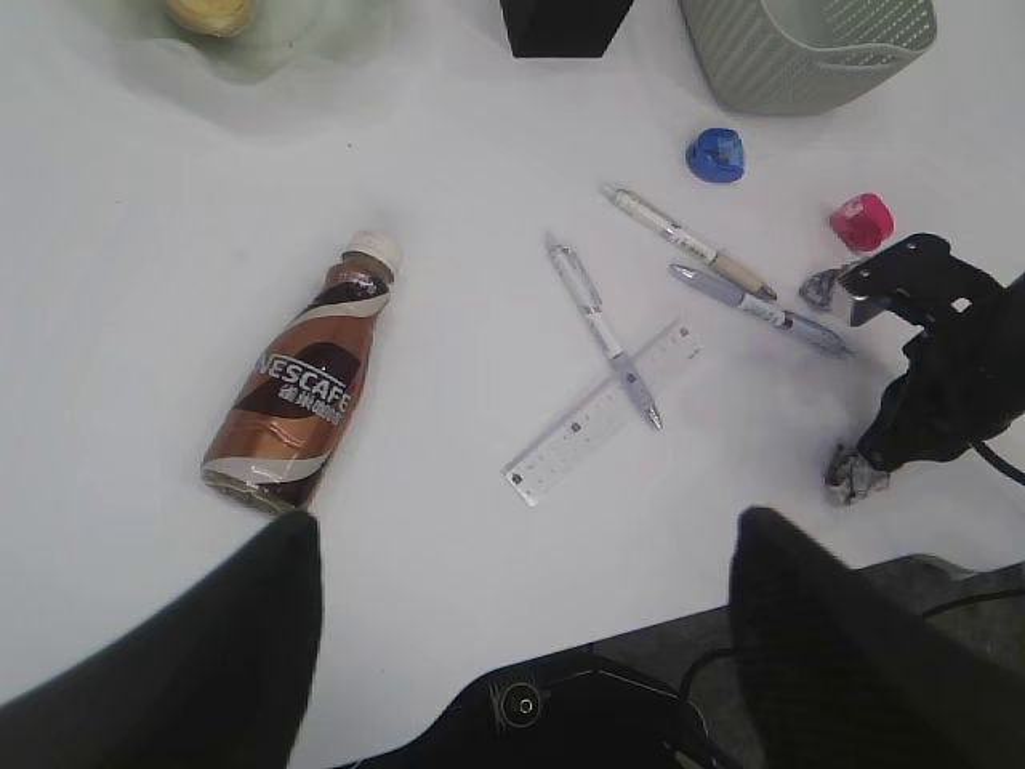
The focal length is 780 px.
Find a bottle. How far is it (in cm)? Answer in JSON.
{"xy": [268, 455], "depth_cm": 38.5}
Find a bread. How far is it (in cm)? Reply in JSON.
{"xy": [215, 24], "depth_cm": 46.4}
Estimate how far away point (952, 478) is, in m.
0.563
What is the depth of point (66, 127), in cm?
46.3
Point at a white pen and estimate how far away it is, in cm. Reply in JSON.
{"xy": [628, 201], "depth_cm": 54.9}
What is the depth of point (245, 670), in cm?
9.0
